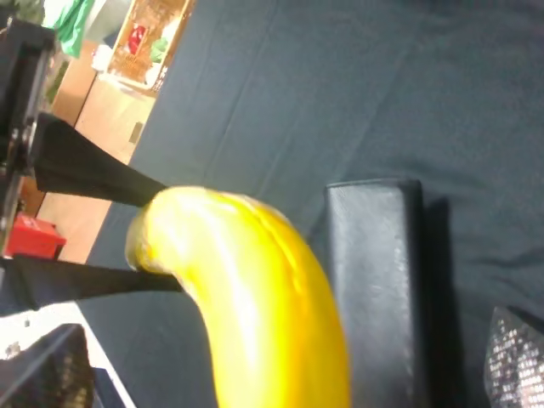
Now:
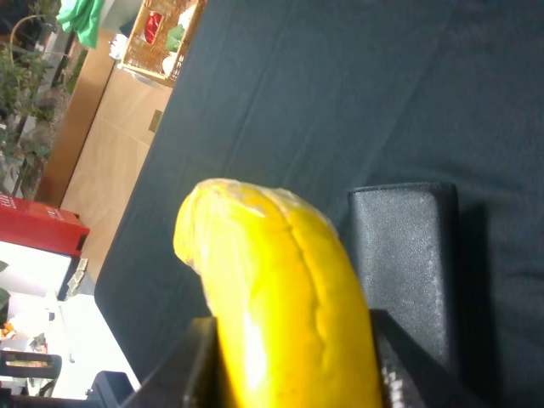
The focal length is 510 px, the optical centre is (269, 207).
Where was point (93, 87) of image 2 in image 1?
[73, 98]
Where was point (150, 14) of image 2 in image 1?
[134, 26]
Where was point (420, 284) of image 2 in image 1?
[388, 270]
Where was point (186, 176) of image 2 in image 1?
[169, 179]
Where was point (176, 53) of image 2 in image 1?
[160, 64]
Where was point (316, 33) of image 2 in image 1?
[296, 44]
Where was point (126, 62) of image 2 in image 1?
[109, 72]
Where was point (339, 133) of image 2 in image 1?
[316, 136]
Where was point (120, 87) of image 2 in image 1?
[101, 98]
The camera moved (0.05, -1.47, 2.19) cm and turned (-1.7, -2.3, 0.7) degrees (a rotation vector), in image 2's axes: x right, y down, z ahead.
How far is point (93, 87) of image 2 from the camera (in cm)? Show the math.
Match in image 1: (73, 98)
Lens distortion: small
With the camera's turn undone = (73, 98) rotated by (1.7, 2.3, -0.7) degrees = (94, 86)
Shift in x = 94 - 93 = 1 px, too small to triangulate
Depth ≈ 362.7 cm
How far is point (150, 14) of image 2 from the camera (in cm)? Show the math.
Match in image 1: (134, 26)
Lens distortion: small
With the camera's turn undone = (134, 26) rotated by (1.7, 2.3, -0.7) degrees = (152, 12)
Shift in x = 152 - 150 = 2 px, too small to triangulate
Depth ≈ 151.1 cm
